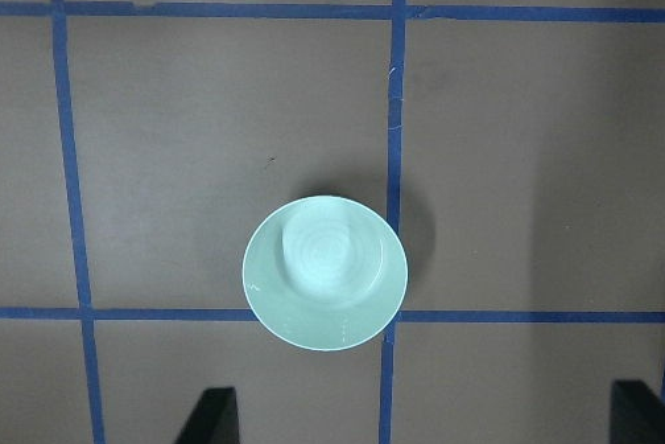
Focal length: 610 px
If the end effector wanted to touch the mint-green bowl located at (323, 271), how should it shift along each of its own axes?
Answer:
Left by 5.4 cm / down by 4.8 cm / forward by 32.2 cm.
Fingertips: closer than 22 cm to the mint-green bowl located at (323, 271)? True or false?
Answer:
False.
